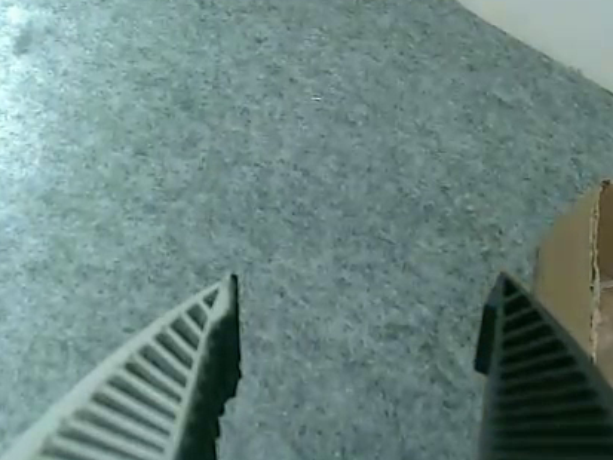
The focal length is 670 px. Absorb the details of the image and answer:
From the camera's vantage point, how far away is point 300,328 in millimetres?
253

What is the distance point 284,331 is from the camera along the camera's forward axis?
0.251 m

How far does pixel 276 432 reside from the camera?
228 millimetres

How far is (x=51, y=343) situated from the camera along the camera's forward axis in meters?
0.228

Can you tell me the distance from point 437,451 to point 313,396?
4.8 cm

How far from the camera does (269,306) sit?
25.5cm

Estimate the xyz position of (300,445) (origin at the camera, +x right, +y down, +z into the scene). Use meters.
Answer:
(-0.002, 0.073, 0.228)

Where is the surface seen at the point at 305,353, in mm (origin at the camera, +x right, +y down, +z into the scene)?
(-1, 46, 248)

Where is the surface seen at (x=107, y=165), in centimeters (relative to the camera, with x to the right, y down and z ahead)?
(-8.2, -2.7, 27.8)

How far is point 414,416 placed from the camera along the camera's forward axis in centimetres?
24.5

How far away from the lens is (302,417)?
23.4cm

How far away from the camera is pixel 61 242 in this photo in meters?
0.254

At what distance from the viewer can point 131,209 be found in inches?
10.48
